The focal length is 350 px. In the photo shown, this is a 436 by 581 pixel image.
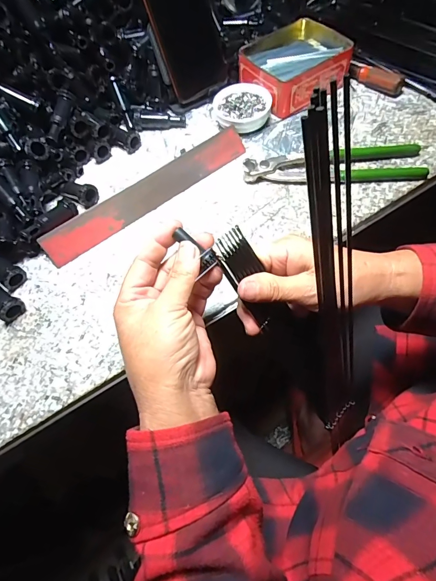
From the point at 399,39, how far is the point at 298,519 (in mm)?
617

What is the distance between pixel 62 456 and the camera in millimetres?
776

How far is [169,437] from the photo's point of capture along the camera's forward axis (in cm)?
21.3

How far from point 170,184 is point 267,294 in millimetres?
213

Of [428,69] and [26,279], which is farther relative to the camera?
[428,69]

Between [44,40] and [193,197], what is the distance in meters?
0.262

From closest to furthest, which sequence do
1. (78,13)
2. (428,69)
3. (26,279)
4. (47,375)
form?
1. (47,375)
2. (26,279)
3. (78,13)
4. (428,69)

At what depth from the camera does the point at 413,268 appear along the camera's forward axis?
0.274 m

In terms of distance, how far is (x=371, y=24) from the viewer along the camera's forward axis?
515mm

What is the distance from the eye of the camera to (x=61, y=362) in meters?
0.327

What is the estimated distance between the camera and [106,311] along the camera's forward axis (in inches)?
13.69

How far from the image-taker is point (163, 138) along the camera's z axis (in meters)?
0.467

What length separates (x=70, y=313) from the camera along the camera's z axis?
1.149ft

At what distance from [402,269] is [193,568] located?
0.245 meters

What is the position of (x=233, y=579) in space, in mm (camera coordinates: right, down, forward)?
(9, 166, 202)

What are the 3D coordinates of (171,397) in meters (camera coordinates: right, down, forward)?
(-0.029, 0.066, 0.218)

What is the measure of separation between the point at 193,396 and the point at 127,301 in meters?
0.081

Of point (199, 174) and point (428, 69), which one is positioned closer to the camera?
point (199, 174)

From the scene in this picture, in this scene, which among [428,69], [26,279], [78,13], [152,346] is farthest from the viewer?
[428,69]

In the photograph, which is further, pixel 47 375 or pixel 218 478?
pixel 47 375

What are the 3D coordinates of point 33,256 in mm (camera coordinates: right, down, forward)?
(-203, -38, 387)

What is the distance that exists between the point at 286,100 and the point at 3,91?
0.335m

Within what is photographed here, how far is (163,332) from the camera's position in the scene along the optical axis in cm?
22.1
